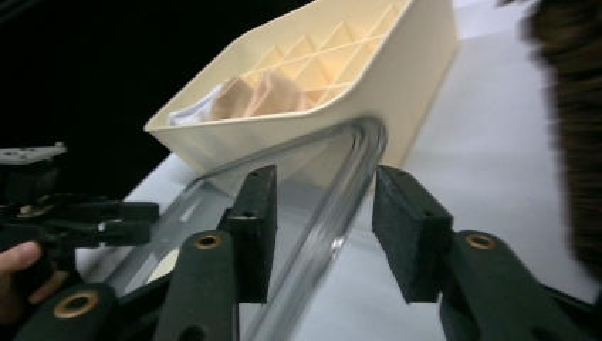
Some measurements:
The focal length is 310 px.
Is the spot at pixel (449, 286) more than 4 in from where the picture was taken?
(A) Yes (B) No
(B) No
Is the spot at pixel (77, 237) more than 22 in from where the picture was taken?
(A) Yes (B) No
(B) No
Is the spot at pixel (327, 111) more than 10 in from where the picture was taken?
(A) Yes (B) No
(B) No
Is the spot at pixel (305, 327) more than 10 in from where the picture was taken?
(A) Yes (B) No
(B) No
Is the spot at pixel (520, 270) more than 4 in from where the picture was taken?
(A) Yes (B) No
(B) No
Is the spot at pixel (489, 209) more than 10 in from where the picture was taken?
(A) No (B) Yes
(A) No
